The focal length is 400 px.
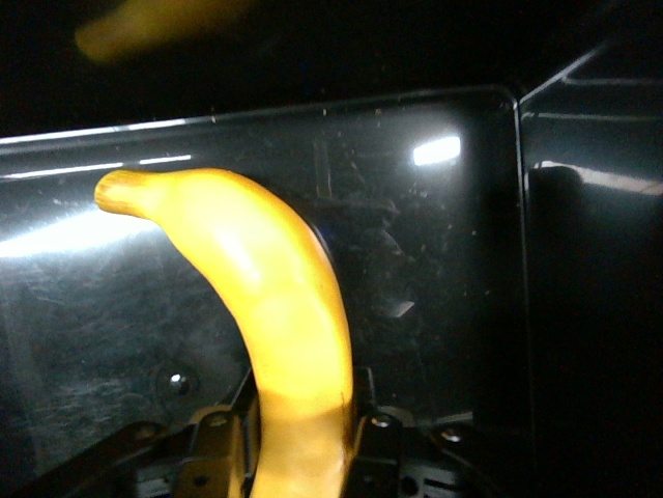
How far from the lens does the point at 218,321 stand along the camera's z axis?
16.6 cm

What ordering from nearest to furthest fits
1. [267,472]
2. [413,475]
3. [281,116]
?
[413,475], [267,472], [281,116]

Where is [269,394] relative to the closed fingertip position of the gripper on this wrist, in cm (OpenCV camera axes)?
(-1.0, -1.8, -4.0)

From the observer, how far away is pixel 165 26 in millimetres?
96

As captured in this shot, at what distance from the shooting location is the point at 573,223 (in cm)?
13.7

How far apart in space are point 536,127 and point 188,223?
0.418 feet

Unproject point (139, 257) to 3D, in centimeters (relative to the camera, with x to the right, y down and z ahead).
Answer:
(-8.0, 0.2, 16.3)

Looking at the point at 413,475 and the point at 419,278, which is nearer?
the point at 413,475

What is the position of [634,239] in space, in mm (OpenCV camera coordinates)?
(87, -4, 116)

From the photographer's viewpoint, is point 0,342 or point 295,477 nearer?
point 295,477

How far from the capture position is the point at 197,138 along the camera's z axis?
0.158 meters

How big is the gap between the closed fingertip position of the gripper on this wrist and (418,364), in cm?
4.8

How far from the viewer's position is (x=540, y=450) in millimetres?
168

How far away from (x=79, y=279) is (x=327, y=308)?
0.113 meters

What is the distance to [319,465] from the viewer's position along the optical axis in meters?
0.123

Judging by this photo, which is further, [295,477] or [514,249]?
[514,249]

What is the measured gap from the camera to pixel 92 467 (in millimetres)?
96

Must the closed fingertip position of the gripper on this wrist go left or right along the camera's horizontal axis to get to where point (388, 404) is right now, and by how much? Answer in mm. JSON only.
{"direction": "right", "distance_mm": 33}

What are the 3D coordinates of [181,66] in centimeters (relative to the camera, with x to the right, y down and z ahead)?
(-4.5, -5.5, 11.8)

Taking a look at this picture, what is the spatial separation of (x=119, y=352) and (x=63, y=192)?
69 mm

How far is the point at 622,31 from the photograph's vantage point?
11.1 cm

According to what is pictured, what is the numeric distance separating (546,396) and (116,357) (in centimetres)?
17.8

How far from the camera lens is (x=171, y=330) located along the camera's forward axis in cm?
16.6

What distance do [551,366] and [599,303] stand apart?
38 mm

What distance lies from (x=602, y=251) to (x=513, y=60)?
7.0 centimetres

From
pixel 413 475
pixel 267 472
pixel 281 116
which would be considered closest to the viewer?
pixel 413 475
